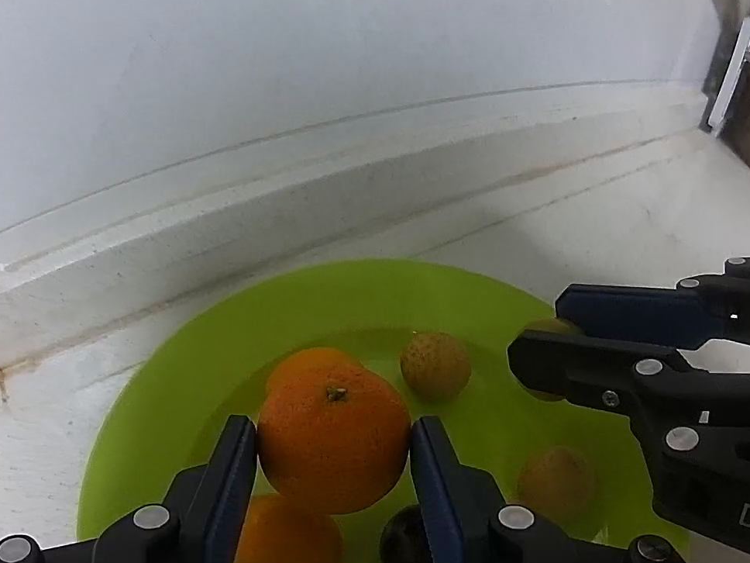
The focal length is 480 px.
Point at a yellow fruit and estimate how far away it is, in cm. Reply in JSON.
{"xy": [435, 367], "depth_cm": 17.3}
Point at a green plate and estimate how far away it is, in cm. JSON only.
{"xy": [358, 303], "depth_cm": 20.5}
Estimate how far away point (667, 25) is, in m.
0.294
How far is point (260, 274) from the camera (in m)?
0.238
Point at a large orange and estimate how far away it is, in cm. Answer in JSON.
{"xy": [331, 430], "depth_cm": 10.8}
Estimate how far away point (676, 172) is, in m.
0.344
